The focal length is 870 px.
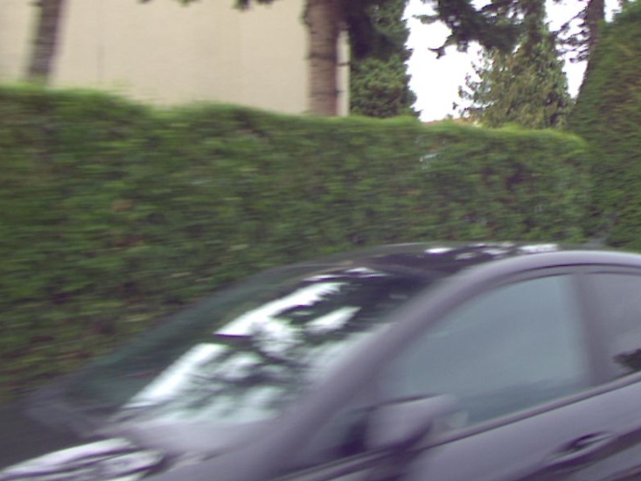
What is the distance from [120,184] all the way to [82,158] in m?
0.27

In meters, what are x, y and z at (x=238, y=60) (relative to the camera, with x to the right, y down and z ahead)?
(-1.48, -3.22, 16.46)

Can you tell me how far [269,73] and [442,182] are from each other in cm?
1046

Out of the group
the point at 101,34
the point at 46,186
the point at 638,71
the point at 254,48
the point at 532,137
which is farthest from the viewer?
the point at 254,48

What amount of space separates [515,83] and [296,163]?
32.6 m

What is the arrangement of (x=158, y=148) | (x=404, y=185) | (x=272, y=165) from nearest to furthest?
(x=158, y=148) → (x=272, y=165) → (x=404, y=185)

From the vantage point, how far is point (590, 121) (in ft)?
32.4

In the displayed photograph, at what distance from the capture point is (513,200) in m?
7.25

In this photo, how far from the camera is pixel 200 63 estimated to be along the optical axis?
1605cm

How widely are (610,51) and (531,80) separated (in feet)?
87.2

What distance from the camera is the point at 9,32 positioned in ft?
47.0

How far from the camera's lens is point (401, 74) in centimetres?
2366

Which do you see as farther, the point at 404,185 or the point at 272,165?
the point at 404,185

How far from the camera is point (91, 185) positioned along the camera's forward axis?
17.5ft

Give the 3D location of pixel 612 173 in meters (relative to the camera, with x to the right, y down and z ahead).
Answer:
(3.35, -0.73, 9.62)

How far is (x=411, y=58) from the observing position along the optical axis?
962 inches

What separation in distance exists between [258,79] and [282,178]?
1100cm

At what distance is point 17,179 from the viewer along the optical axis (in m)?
5.09

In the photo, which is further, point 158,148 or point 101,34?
point 101,34

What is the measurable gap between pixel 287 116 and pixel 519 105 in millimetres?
32342

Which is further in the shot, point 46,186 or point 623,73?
point 623,73

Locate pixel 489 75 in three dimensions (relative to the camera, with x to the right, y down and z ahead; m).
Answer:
(7.44, -6.99, 37.51)

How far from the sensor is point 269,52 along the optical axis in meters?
16.8
